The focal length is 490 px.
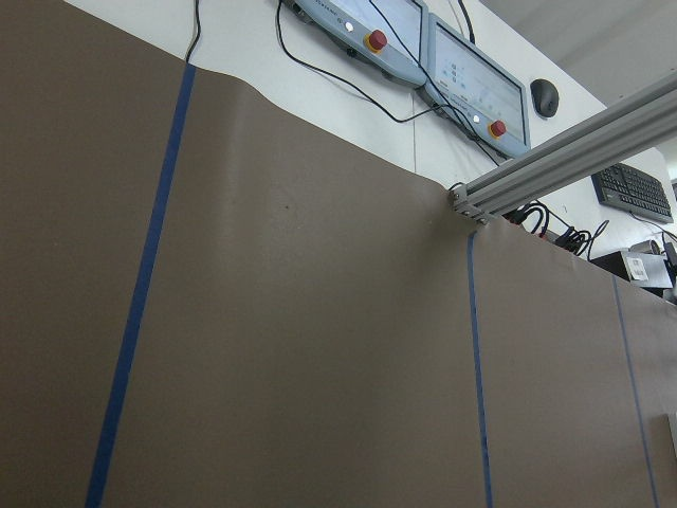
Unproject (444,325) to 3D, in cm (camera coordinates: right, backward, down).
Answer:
(12.4, -57.8, 8.1)

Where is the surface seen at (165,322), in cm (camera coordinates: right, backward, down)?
(-13.6, -38.5, 5.1)

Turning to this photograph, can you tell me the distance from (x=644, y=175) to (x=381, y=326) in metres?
1.30

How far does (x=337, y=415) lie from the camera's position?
0.45 m

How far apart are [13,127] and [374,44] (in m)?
0.58

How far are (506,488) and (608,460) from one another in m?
0.24

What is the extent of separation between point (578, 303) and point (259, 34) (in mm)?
636

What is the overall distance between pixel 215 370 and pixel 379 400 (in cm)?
17.3

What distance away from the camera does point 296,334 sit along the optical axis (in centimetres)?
45.3

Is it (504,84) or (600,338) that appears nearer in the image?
(600,338)

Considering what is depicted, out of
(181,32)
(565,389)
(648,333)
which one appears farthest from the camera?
(648,333)

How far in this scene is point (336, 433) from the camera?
445 millimetres

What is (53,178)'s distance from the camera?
369 millimetres

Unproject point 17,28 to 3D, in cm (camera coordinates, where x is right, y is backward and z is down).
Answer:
(-25.5, -38.7, -18.2)

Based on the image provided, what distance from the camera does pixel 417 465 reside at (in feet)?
1.60

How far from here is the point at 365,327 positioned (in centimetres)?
50.4

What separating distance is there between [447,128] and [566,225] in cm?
37.0

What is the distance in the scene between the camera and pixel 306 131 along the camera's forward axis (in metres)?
0.54

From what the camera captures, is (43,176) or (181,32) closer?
(43,176)

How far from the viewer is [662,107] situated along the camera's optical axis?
46.7 cm

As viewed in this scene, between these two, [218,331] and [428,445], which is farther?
[428,445]

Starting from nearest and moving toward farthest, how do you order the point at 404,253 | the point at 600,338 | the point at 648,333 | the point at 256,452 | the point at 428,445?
the point at 256,452
the point at 428,445
the point at 404,253
the point at 600,338
the point at 648,333

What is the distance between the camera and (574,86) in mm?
1364
